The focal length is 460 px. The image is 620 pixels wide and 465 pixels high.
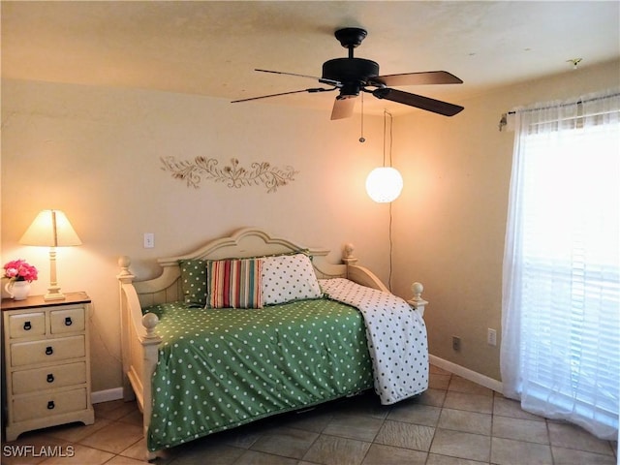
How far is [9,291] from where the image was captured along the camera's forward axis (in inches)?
112

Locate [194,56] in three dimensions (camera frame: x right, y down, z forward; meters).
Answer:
(-0.64, -0.97, 2.53)

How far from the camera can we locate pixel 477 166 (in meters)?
3.52

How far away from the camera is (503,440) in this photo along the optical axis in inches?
107

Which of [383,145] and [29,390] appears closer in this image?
[29,390]

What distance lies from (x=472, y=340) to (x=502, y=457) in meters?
1.19

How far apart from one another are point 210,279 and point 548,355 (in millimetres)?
2348

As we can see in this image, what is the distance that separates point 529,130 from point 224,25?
2110mm

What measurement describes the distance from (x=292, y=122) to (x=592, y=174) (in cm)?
224

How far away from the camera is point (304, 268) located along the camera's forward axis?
3531 millimetres

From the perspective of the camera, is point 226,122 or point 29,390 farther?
point 226,122

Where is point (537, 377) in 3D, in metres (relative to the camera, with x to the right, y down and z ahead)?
(1.54, 0.98, 3.10)

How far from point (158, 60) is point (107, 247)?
4.56 ft

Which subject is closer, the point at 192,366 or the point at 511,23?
the point at 511,23

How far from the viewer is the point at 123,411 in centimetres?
311

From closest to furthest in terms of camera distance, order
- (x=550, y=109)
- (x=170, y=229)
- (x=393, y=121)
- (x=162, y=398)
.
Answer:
1. (x=162, y=398)
2. (x=550, y=109)
3. (x=170, y=229)
4. (x=393, y=121)

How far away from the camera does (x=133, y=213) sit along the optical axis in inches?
130

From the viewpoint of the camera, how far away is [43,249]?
3.05 metres

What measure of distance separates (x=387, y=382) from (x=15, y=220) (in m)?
2.65

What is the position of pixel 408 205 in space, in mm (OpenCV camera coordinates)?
(905, -245, 4203)

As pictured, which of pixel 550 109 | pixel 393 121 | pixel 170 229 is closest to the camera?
pixel 550 109

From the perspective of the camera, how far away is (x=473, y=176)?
3551 mm

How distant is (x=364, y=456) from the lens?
2.56 m
